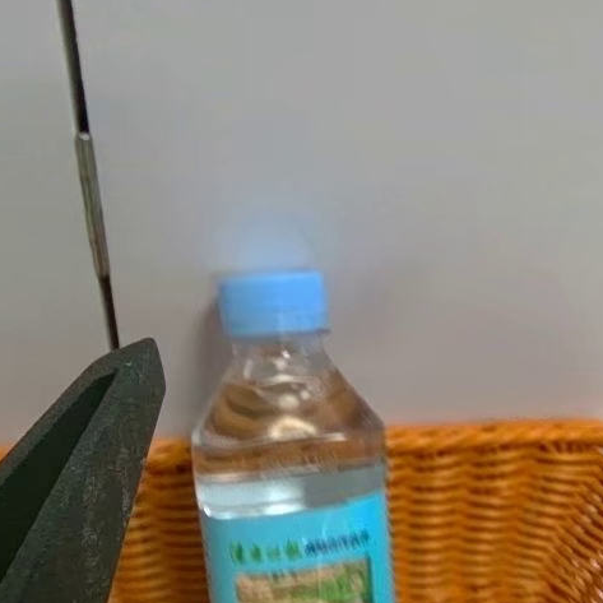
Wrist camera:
[request] What is the distance between the camera and the blue cap (millimeters)?
[reply] 254
[request] The blue cap: how long (millimeters)?
[reply] 33
[request] Say the depth of the bottle. Measure in millimeters.
[reply] 244
[request] width check, the blue cap vs 10 millimeters: is it wider
Reply YES or NO.
[reply] YES.
